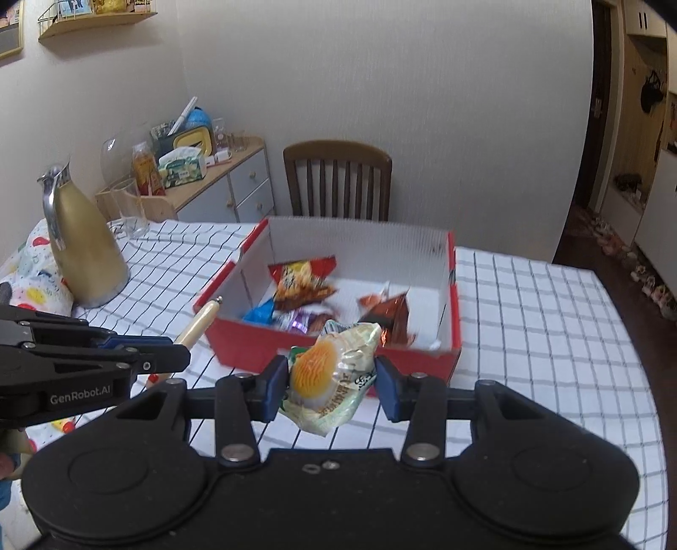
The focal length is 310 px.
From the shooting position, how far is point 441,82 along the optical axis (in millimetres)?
856

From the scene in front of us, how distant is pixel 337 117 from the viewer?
1.036 metres

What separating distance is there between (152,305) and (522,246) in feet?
4.365

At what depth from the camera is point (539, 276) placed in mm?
481

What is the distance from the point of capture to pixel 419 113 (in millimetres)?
954

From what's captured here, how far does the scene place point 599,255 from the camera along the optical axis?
171.4cm

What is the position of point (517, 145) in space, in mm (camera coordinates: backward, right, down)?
(-915, 673, -518)

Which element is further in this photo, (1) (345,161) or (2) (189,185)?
(1) (345,161)

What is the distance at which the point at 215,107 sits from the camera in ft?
3.570

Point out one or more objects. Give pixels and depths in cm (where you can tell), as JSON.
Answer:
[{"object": "colourful balloon-print bag", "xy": [34, 275]}, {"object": "gold jug", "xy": [83, 250], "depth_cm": 43.4}, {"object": "sausage stick", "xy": [199, 324], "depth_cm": 20.2}, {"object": "glass mug", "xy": [127, 210]}, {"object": "red cardboard box", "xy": [416, 362], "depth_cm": 27.3}]

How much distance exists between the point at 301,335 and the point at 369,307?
13.1 cm

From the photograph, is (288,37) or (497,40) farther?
(288,37)

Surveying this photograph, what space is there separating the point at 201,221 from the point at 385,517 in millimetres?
932

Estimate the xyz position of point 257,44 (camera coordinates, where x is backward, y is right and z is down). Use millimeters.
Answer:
(-890, -276, -904)

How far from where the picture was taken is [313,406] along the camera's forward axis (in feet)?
0.397

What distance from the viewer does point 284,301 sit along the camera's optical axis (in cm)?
41.4

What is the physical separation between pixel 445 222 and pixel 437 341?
0.942 metres

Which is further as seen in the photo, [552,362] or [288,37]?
[288,37]
